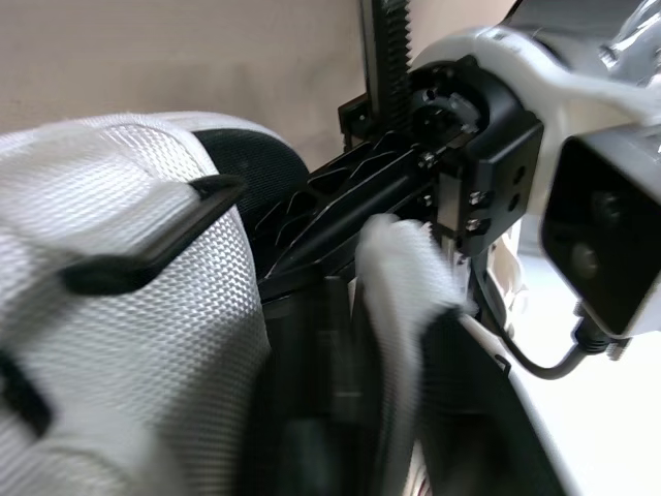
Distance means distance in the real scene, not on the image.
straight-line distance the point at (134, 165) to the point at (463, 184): 8 centimetres
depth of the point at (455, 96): 12 centimetres
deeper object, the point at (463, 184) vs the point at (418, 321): the point at (463, 184)
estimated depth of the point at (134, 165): 7 centimetres
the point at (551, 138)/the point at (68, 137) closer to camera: the point at (68, 137)
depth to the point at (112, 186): 7 centimetres
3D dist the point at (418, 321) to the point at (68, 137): 7 centimetres
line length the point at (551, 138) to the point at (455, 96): 3 centimetres
